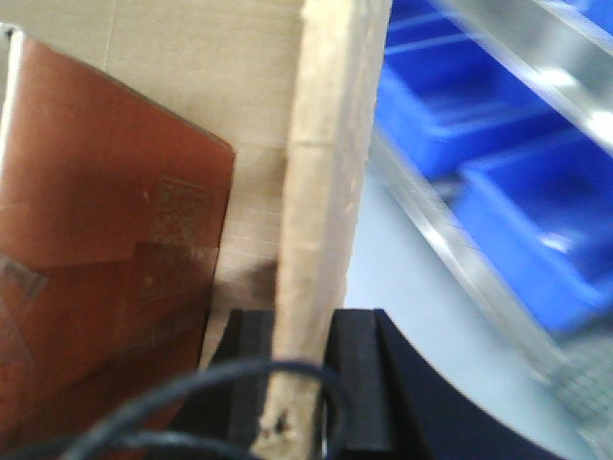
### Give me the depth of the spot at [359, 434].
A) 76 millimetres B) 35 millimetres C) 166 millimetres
A

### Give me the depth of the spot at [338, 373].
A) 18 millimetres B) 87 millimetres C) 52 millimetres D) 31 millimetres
B

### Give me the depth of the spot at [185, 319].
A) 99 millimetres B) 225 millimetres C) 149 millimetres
B

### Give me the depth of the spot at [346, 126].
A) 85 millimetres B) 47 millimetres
A

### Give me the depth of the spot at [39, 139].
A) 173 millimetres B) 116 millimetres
B

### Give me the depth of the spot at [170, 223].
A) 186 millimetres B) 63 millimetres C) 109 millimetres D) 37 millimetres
A

